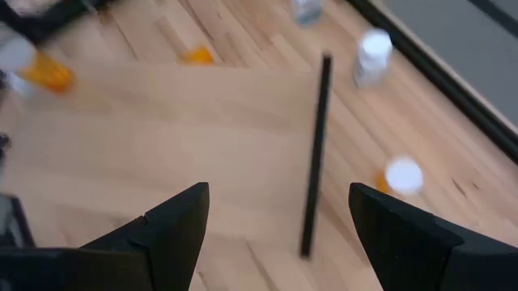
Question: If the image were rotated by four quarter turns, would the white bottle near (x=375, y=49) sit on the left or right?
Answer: Right.

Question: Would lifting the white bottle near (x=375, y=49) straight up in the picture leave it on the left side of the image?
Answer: No.

